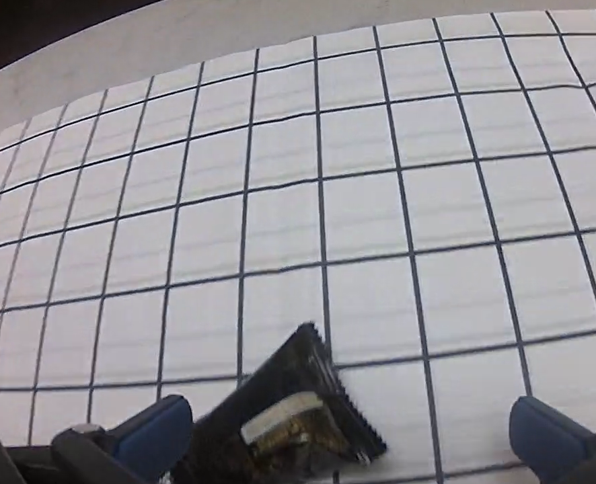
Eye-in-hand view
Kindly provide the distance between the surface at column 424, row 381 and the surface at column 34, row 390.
194 millimeters

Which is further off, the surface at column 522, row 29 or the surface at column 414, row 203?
the surface at column 522, row 29

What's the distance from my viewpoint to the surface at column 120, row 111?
334 millimeters

